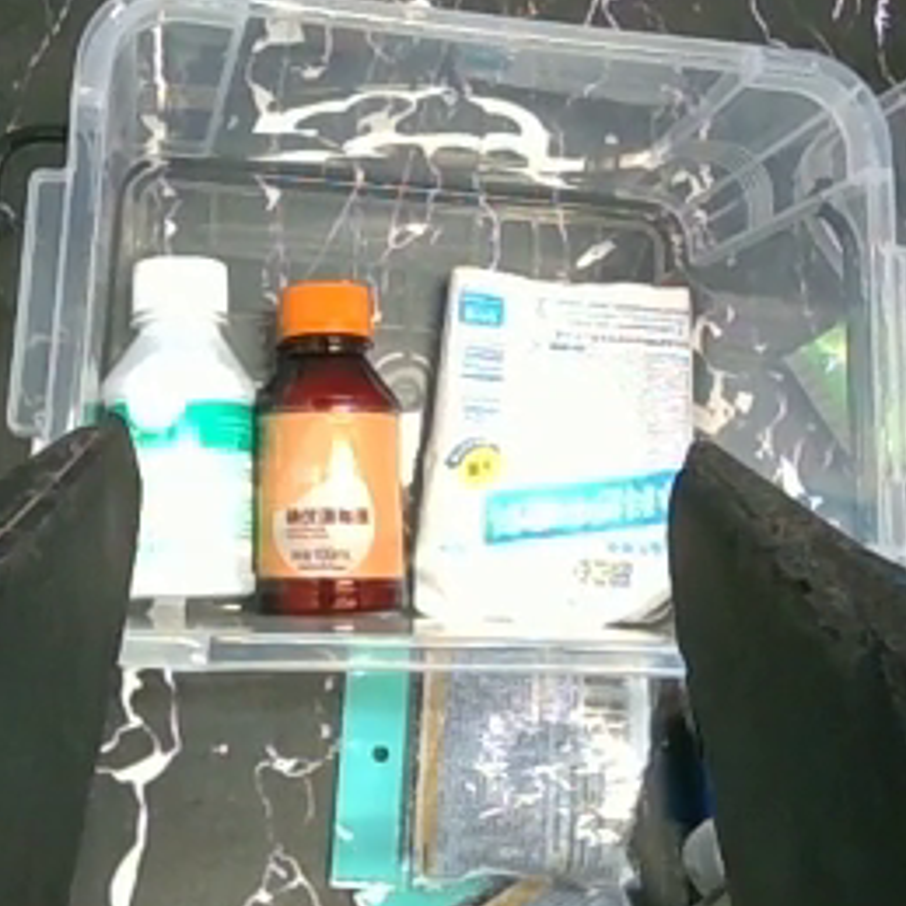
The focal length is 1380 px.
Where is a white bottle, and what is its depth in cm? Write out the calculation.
Pixel: (183, 393)
Edge pixels: (178, 257), (178, 596)
Size in the image = 596 − 257 = 339 px
Actual size ≈ 9.9 cm
Distance = focal length × actual size ÷ size in the image = 1380 × 9.9 ÷ 339 = 40.3 cm
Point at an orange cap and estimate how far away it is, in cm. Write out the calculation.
Pixel: (316, 306)
Edge pixels: (278, 309), (372, 309)
Size in the image = 372 − 278 = 94 px
Actual size ≈ 2.9 cm
Distance = focal length × actual size ÷ size in the image = 1380 × 2.9 ÷ 94 = 42.6 cm
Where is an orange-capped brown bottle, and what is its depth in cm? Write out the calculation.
Pixel: (334, 505)
Edge pixels: (257, 447), (397, 447)
Size in the image = 397 − 257 = 140 px
Actual size ≈ 4.1 cm
Distance = focal length × actual size ÷ size in the image = 1380 × 4.1 ÷ 140 = 40.4 cm
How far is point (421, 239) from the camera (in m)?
0.464
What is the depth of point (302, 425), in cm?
40.0
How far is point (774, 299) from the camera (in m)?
0.421
